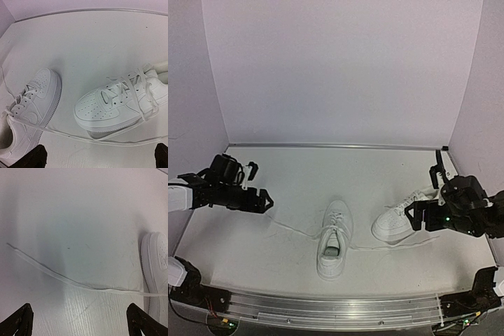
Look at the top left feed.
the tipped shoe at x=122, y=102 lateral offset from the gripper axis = Right by 4.0 cm
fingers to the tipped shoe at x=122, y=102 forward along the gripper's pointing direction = 14.6 cm
